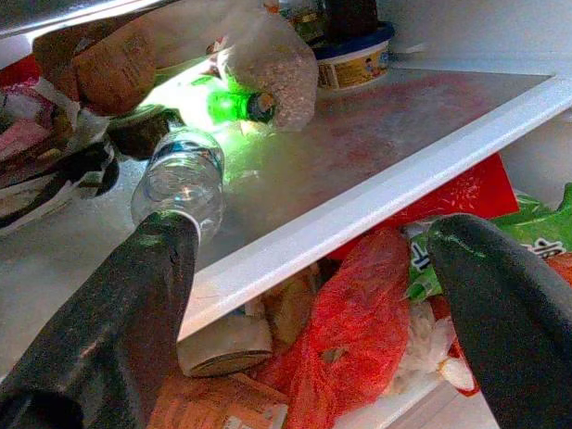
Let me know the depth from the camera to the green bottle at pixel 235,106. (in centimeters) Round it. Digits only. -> 39
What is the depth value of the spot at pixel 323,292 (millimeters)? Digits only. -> 307
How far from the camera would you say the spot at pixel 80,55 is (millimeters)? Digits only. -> 305
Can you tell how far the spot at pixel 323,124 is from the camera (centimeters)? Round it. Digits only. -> 36
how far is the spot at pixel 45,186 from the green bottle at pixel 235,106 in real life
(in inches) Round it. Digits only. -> 7
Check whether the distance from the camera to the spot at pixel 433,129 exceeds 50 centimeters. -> no
